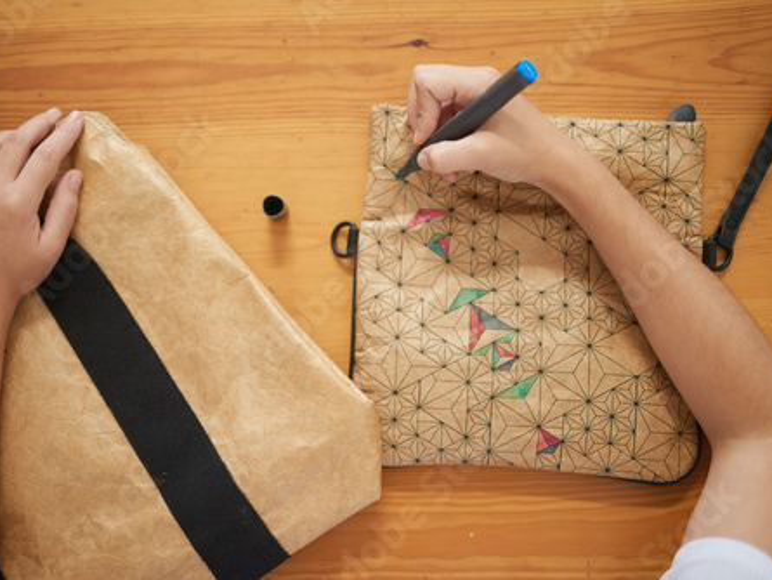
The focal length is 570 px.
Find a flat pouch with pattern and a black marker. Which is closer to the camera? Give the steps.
Flat pouch with pattern: pixel (519, 313), depth ≈ 49.8 cm
Black marker: pixel (477, 112), depth ≈ 42.5 cm
Depths: 42.5 < 49.8
Answer: black marker
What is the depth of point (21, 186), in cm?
46.8
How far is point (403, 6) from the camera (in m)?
0.547
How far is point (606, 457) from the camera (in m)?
0.489
